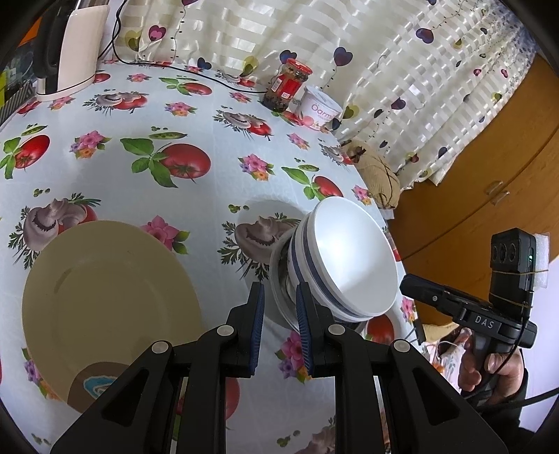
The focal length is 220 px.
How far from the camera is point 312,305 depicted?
95mm

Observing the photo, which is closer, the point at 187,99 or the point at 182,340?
the point at 182,340

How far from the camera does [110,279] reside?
0.12 metres

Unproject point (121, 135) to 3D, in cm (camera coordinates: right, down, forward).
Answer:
(-20.7, -13.2, 20.7)

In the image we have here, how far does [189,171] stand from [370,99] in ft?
2.14

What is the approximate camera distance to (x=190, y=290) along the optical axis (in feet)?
0.46

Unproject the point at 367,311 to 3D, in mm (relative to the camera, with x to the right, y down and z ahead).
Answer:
(67, 57, 144)

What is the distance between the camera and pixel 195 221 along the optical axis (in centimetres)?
20.9

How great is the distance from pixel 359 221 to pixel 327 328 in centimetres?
15.0

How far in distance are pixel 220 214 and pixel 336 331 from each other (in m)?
0.19

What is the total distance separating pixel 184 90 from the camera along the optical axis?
33.1 cm

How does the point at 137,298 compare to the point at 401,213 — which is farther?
the point at 401,213

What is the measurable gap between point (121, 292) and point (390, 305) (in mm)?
212

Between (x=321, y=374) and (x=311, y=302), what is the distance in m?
0.04

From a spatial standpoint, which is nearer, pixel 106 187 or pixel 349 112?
pixel 106 187

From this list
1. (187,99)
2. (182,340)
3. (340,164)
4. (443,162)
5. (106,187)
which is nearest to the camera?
(182,340)

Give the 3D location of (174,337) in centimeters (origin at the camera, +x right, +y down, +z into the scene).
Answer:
(-7.1, 7.0, 12.3)

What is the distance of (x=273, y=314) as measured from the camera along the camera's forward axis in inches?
7.90

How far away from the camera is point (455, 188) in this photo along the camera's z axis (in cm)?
72.7

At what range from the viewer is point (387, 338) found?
0.26 meters

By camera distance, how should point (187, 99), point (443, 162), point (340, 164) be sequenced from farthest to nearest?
point (443, 162), point (340, 164), point (187, 99)

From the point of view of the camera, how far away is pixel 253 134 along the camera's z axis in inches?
13.82
